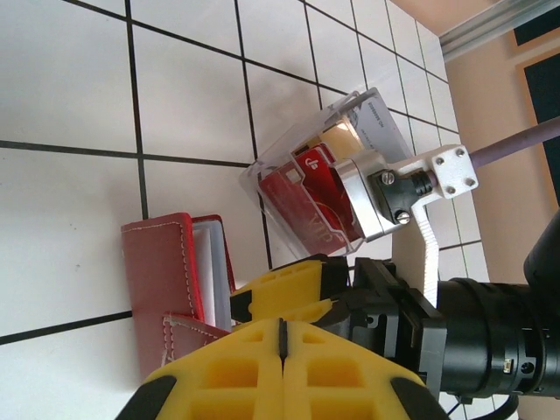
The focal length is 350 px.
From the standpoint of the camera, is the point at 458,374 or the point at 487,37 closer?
the point at 458,374

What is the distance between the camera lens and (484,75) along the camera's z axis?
66.4cm

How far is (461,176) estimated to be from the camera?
5.90 inches

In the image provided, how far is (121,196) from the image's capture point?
217 millimetres

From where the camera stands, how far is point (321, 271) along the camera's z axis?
0.21m

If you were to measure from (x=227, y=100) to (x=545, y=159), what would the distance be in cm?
59.0

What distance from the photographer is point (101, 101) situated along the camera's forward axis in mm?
219

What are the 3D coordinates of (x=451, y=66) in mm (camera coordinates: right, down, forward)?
(356, -301, 707)

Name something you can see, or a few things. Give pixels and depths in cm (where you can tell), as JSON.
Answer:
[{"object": "clear box", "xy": [367, 114]}, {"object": "red credit card", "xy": [306, 188], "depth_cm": 27.9}]

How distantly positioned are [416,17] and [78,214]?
0.65 metres

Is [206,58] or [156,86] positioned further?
[206,58]

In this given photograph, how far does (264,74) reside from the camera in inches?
12.75

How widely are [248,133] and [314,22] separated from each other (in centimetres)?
19.1

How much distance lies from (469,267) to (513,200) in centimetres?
17.6

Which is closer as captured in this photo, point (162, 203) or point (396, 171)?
point (396, 171)

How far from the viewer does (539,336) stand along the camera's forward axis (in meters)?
0.16

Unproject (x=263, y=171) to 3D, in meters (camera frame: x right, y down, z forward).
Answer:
(-0.012, -0.033, 0.287)

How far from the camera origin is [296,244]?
30.4 centimetres
